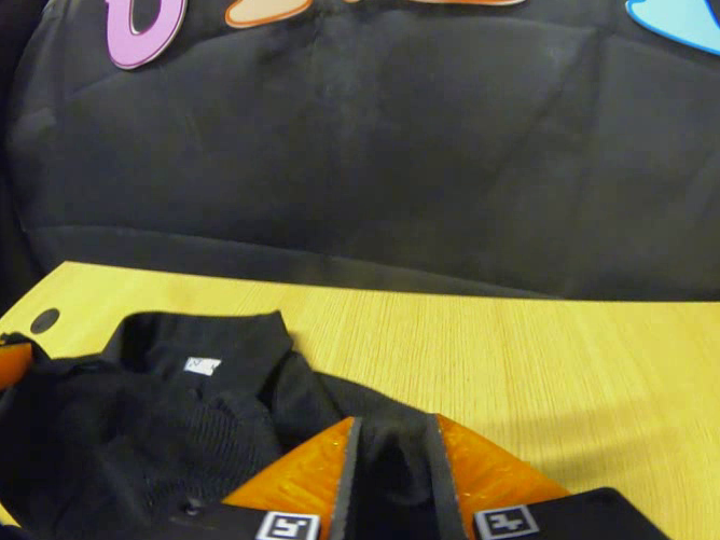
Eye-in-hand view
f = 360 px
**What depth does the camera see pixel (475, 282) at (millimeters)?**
406 millimetres

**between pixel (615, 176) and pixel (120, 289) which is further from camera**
pixel (120, 289)

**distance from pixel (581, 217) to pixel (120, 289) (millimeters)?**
519 millimetres

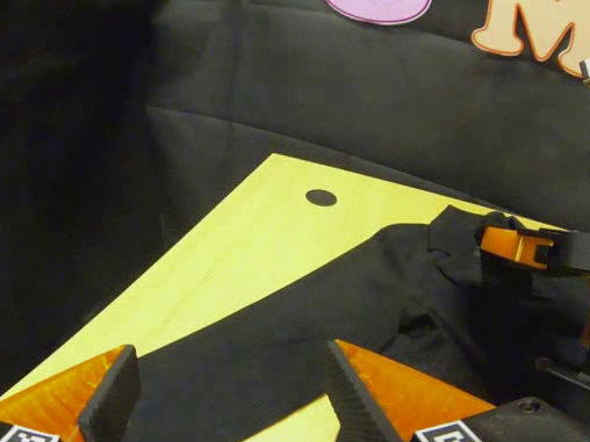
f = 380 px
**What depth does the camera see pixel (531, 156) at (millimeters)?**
687 millimetres

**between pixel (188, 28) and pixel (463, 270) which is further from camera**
pixel (188, 28)

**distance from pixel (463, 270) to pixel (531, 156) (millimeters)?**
440 millimetres

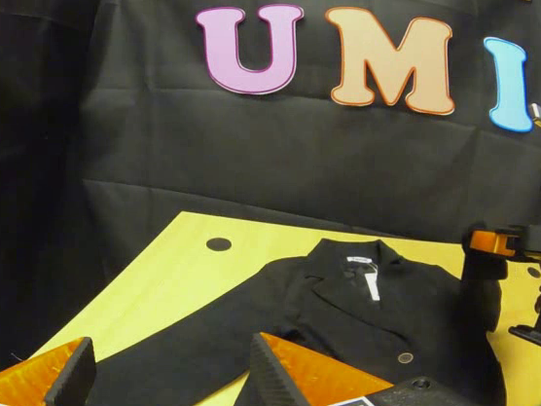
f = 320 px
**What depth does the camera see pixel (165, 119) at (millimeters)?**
834 millimetres

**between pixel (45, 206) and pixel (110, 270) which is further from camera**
pixel (110, 270)

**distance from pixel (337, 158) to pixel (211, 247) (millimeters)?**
433 millimetres

